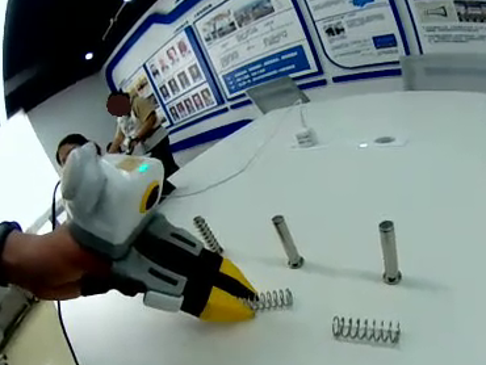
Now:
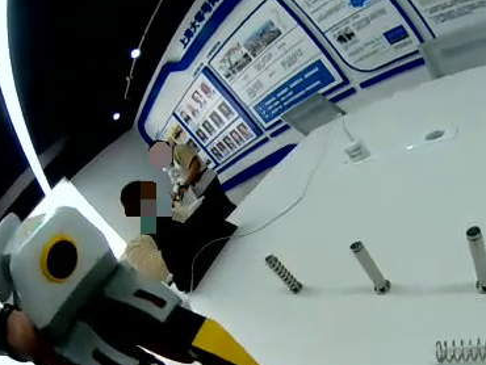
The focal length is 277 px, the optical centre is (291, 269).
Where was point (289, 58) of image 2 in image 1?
[273, 37]
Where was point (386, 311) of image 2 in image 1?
[294, 284]
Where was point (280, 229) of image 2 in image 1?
[215, 195]
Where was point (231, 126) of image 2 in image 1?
[196, 89]
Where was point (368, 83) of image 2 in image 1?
[341, 78]
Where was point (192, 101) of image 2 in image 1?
[165, 57]
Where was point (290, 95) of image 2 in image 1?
[262, 72]
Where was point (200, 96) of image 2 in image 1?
[174, 53]
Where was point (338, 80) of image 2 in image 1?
[312, 69]
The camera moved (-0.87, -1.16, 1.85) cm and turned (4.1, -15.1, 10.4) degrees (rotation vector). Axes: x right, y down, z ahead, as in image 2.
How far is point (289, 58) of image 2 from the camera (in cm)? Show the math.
Match in image 1: (273, 37)
Lens distortion: too large to triangulate
Estimated depth ≈ 191.9 cm
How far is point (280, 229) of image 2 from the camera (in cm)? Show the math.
Match in image 1: (215, 195)
Lens distortion: small
Corrected for the turn = (215, 195) rotated by (-4.1, 15.1, -10.4) degrees = (280, 226)
Disparity in y = 226 - 229 = -3 px, too small to triangulate
Estimated depth ≈ 52.9 cm
